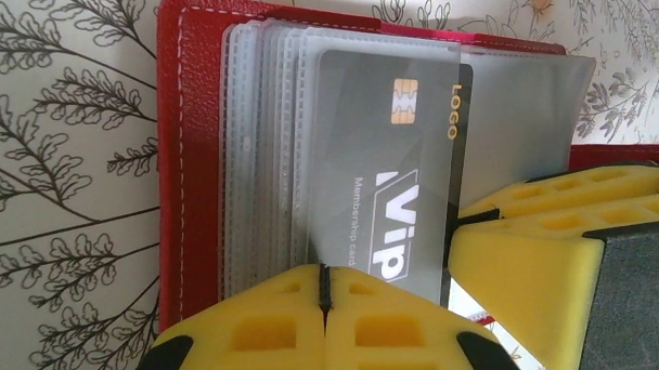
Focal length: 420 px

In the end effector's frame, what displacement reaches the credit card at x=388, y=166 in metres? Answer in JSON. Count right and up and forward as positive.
{"right_m": 0.016, "up_m": 0.019, "forward_m": 0.021}

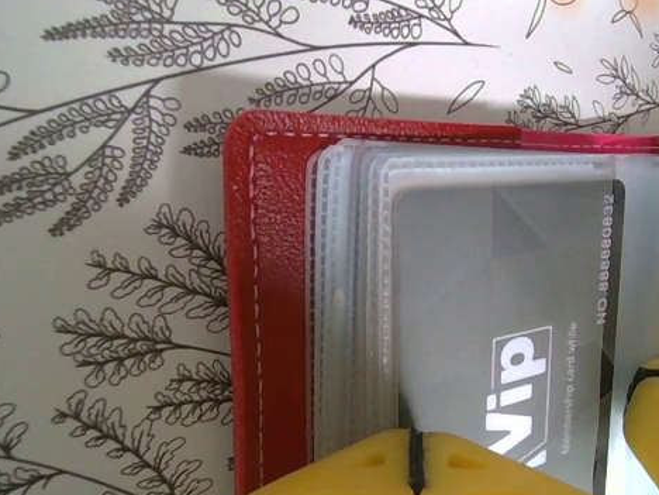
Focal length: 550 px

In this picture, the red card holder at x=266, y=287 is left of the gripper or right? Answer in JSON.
{"answer": "left"}

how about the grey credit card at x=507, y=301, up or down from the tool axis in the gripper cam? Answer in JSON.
{"answer": "up"}

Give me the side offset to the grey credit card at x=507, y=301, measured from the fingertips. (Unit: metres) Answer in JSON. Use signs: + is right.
{"right_m": 0.017}

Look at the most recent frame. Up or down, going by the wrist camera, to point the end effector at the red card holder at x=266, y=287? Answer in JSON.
{"answer": "up"}

